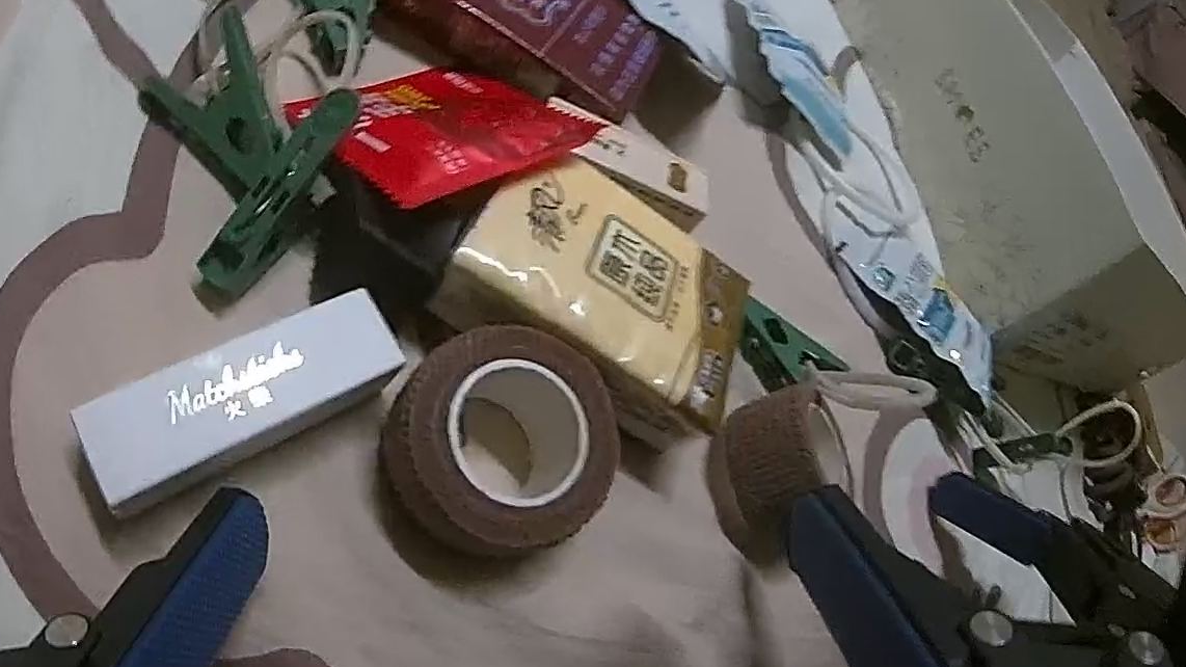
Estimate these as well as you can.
**Would you mind estimating how wide the brown tape roll at pixel (529, 372) is?**
4.8 centimetres.

**In three-dimensional space, how far apart are the white matchstick box at pixel (159, 433) and the brown tape roll at pixel (529, 372)?**
7.3 centimetres.

**Determine whether the white matchstick box at pixel (159, 433) or the brown tape roll at pixel (529, 372) is closer to the camera.**
The white matchstick box.

